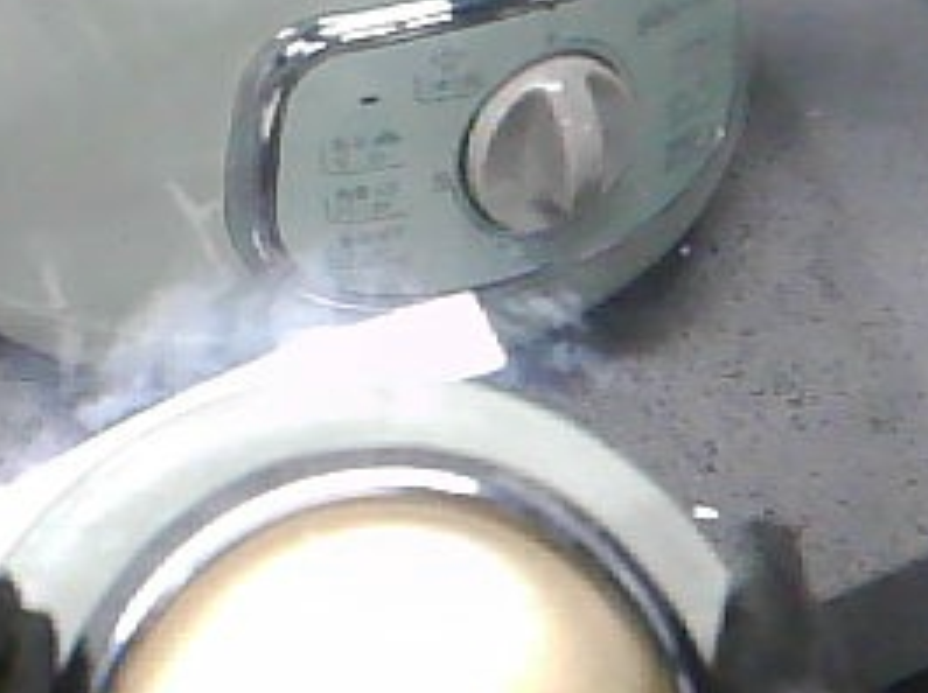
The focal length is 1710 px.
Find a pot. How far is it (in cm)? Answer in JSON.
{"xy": [418, 99], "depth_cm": 34.7}
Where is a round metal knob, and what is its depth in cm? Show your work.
Location: (548, 138)
Opposite edges: (481, 211), (617, 75)
Size in pixels = sqrt((617 - 481)^2 + (211 - 75)^2) = 192 px
True size ≈ 4.1 cm
Depth = focal length * true size / size in pixels = 1710 * 4.1 / 192 = 36.5 cm
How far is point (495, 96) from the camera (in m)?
0.35
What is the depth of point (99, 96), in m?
0.35
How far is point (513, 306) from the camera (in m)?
0.40
